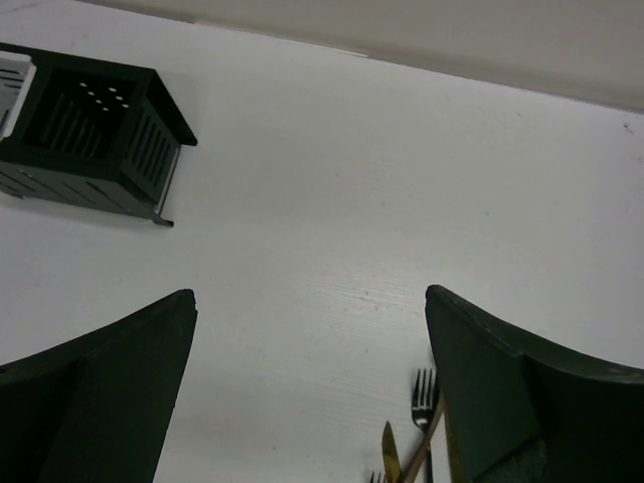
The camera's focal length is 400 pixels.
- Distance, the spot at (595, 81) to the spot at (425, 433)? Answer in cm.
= 45.2
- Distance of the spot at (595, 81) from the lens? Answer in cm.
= 47.2
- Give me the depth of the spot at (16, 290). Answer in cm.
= 41.7
